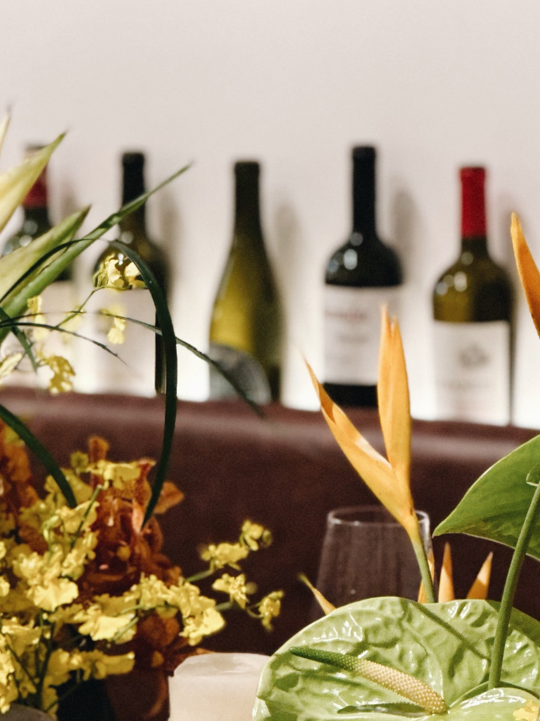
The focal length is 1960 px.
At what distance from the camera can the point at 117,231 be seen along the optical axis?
8.48ft

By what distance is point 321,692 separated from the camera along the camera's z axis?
104cm

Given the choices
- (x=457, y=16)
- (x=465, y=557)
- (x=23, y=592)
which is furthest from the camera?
(x=457, y=16)

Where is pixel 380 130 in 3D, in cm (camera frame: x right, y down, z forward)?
(14, -30, 261)

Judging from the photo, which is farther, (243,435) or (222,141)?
(222,141)

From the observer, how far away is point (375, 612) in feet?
3.48

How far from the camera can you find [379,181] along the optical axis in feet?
8.52

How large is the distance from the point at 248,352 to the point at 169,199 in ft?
0.81

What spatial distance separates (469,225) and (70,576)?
129cm

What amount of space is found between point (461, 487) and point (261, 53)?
2.62 feet

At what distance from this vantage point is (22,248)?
1.23 metres

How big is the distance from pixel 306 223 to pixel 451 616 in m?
1.61

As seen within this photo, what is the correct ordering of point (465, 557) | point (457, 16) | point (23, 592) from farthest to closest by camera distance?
point (457, 16) → point (465, 557) → point (23, 592)

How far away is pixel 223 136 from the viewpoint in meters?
2.70

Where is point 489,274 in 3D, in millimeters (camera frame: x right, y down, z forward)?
(274, -108, 2480)

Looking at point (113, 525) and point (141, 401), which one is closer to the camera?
point (113, 525)

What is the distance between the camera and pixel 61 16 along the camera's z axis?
2794 mm

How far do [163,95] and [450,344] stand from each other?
0.60m

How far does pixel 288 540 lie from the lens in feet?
7.28

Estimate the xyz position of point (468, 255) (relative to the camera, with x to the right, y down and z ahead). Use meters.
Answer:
(0.25, -0.13, 2.50)

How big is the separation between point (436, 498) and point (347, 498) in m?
0.10

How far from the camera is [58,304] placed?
100 inches
